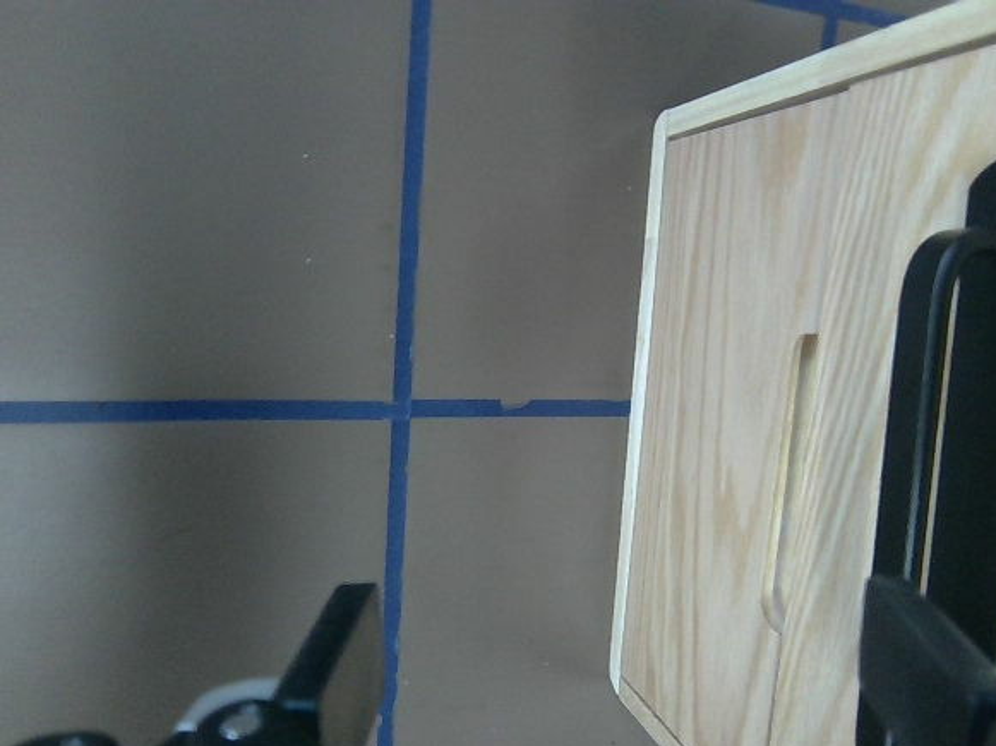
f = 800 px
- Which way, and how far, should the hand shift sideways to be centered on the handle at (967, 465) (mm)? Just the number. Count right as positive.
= 103
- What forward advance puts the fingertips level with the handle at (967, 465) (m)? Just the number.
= 0.077
